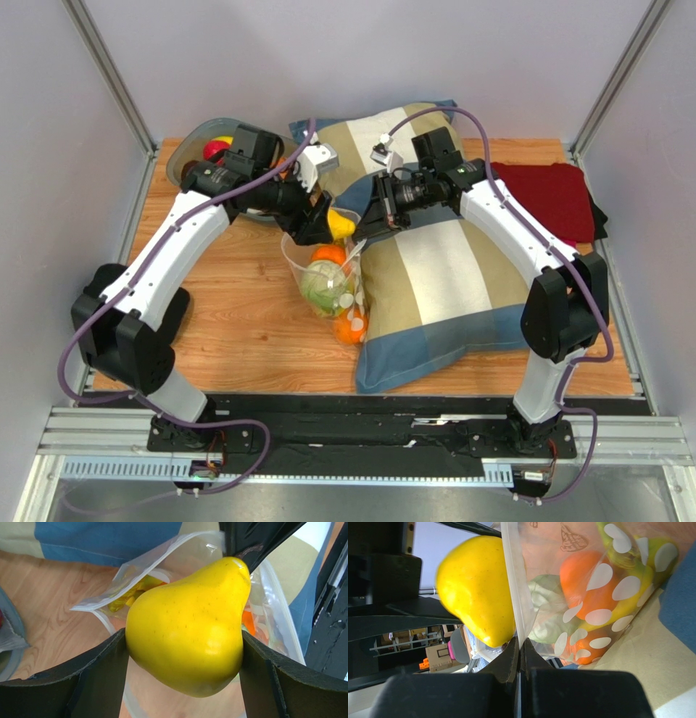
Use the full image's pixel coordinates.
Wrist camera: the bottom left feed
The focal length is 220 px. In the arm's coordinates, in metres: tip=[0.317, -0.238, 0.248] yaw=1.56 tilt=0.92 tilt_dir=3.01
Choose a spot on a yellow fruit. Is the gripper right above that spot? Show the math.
Yellow fruit: at (187, 629)
Where the gripper would land: (184, 636)
Offset right in the image ≈ -0.004 m
Offset up in the image ≈ 0.007 m
Image right, in the arm's axes = (cos(yaw), sin(yaw)) = (cos(1.56), sin(1.56)) = (0.011, 1.000)
Image up, in the arm's axes = (-sin(yaw), cos(yaw)) = (-1.000, 0.011)
Move = offset right * image right + offset up * image up = -0.004 * (0.011, 1.000) + 0.007 * (-1.000, 0.011) = (-0.007, -0.004) m
Target = tip + move = (0.317, -0.238) + (-0.007, -0.004) = (0.310, -0.242) m
Length of the move = sqrt((-0.007)^2 + (-0.004)^2) = 0.008 m
Lined up (within 0.02 m)? 0.008 < 0.02, so yes
